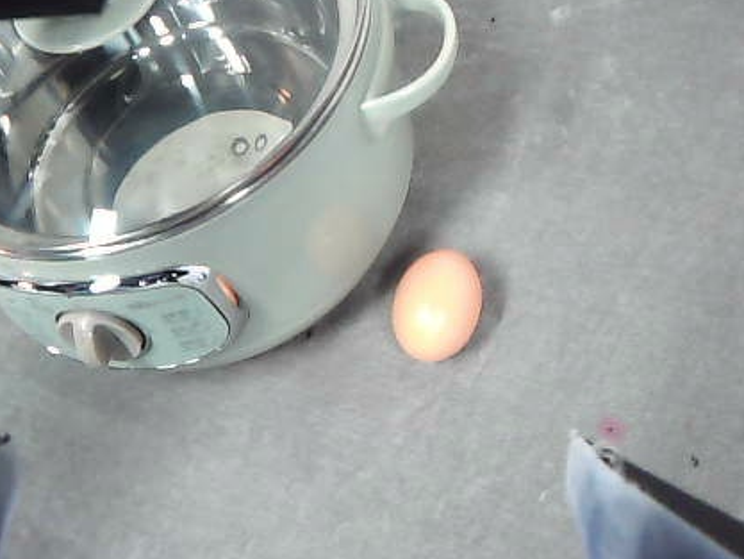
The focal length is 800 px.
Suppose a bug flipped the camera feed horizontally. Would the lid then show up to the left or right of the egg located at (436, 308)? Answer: right
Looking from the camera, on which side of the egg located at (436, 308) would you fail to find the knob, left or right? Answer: right
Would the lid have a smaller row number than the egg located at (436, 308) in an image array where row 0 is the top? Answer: yes
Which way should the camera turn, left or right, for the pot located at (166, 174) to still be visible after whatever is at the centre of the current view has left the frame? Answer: left
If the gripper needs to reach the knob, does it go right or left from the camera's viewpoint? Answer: left
